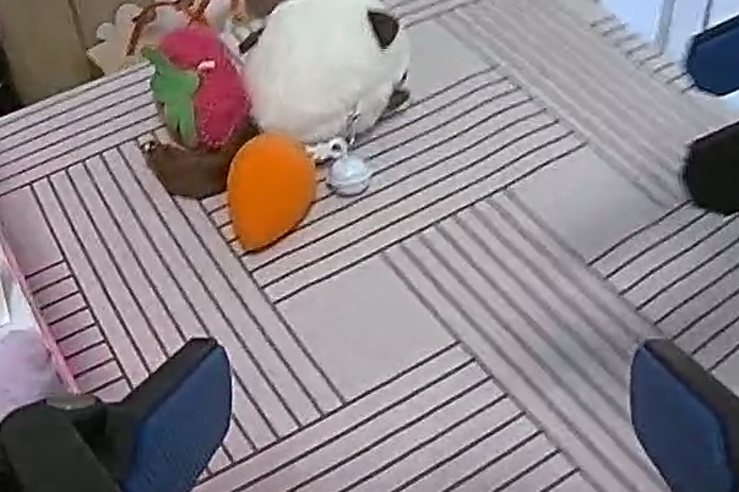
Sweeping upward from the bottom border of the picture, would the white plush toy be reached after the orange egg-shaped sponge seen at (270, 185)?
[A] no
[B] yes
B
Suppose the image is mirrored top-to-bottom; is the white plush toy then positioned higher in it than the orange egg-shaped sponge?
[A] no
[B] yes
A
